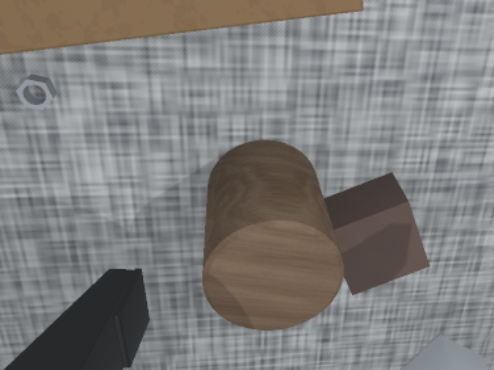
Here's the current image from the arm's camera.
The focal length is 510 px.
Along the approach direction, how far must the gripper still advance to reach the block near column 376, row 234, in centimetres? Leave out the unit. 6.2
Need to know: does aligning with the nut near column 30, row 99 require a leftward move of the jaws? yes
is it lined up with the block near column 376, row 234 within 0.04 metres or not yes
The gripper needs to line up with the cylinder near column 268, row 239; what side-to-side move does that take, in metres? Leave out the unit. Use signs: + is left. 0.027
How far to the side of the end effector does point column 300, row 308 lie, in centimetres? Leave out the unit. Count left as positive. 1.9
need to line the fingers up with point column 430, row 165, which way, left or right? right
